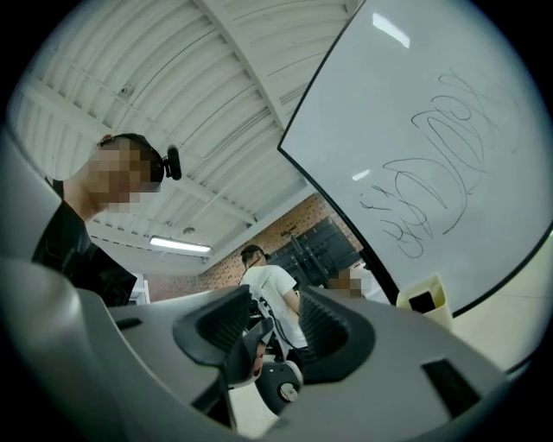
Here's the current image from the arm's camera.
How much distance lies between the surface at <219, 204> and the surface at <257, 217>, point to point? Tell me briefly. Approximately 3.7 feet.
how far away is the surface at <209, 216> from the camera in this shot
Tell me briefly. About 8.0 feet.
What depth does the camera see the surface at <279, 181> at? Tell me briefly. Approximately 8.7 feet.
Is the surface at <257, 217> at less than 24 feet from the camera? Yes
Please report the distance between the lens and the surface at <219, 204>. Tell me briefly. About 7.0 feet.
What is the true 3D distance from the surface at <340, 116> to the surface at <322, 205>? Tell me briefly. Close to 7.7 feet.
